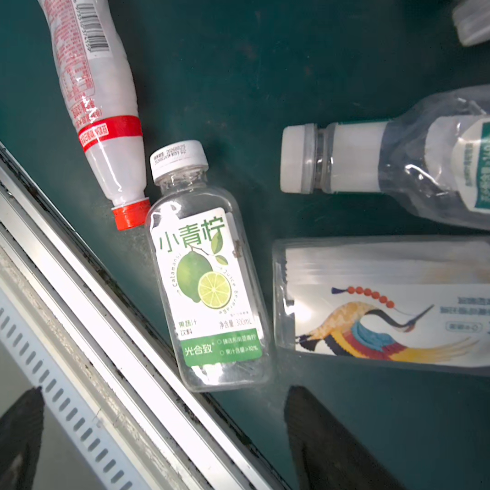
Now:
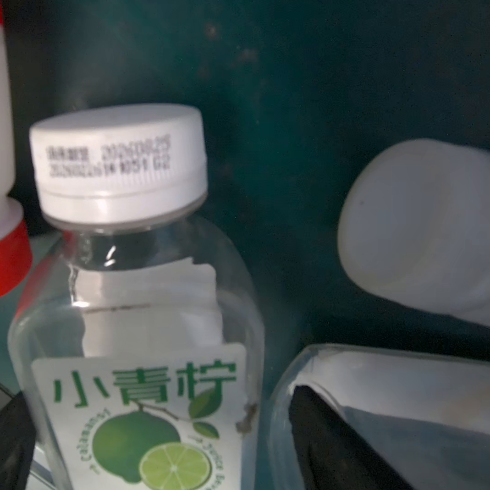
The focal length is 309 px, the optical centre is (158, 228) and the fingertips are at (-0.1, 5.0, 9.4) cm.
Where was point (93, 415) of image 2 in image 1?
[175, 256]
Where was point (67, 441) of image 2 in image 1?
[166, 274]
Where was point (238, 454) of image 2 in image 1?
[239, 274]
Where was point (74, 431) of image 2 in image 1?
[168, 267]
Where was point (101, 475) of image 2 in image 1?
[182, 296]
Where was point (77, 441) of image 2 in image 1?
[170, 274]
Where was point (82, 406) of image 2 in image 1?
[170, 251]
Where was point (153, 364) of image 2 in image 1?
[191, 223]
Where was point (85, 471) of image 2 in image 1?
[175, 294]
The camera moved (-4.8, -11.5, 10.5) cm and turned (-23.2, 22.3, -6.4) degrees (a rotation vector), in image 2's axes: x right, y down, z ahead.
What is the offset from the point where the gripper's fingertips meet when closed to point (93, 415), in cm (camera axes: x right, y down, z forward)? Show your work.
Match in image 1: (175, 256)
Lens distortion: small
With the camera's turn undone = (175, 256) rotated by (23.2, -22.3, 6.4) degrees = (51, 118)
Disparity in y = 118 - 415 = -297 px
Pixels from centre = 118 - 228 = -110 px
Depth = (focal length * move down - pixels from centre * move ahead) / disparity = (309 * (-11.5) - (-110) * 10.5) / (-297) = (-3553.5 - (-1155)) / (-297) = -2398.5 / (-297) = 8.1 cm
Right of the camera ≈ -1.7 cm
Down from the camera ≈ 4.6 cm
From the fingertips = (right, down, depth) - fingertips = (-1.7, 4.6, 8.1) - (-0.1, 5.0, 9.4) = (-1.6, -0.4, -1.3) cm
Between the fingers? maybe
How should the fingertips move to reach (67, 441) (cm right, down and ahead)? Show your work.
Match in image 1: (166, 274)
Lens distortion: small
With the camera's turn undone = (166, 274) rotated by (23.2, -22.3, 6.4) degrees = (39, 137)
Disparity in y = 137 - 441 = -304 px
Pixels from centre = 137 - 228 = -91 px
Depth = (focal length * move down - pixels from centre * move ahead) / disparity = (309 * (-11.5) - (-91) * 10.5) / (-304) = (-3553.5 - (-955.5)) / (-304) = -2598 / (-304) = 8.5 cm
Right of the camera ≈ -2.5 cm
Down from the camera ≈ 5.5 cm
From the fingertips = (right, down, depth) - fingertips = (-2.5, 5.5, 8.5) - (-0.1, 5.0, 9.4) = (-2.4, 0.5, -0.9) cm
Between the fingers? maybe
